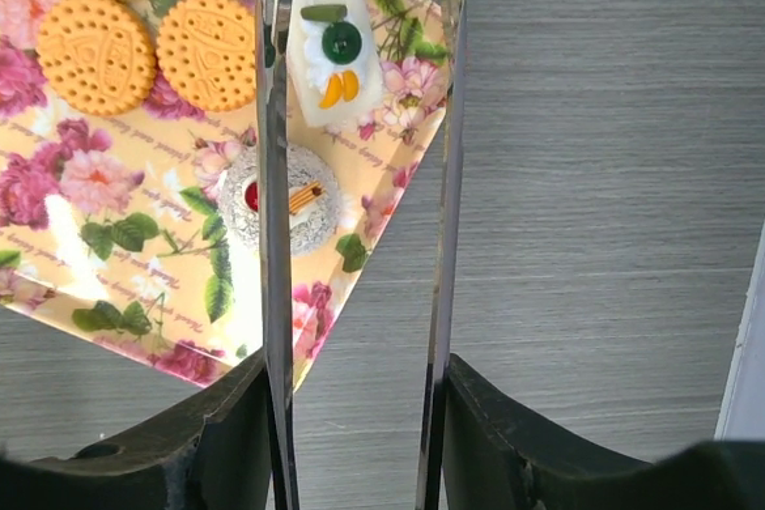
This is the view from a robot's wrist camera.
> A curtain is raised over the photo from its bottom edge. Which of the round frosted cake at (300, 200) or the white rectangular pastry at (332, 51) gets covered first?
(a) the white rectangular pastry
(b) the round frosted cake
b
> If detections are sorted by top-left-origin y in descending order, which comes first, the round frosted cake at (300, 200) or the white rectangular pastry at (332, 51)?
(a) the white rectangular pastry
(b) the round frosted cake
b
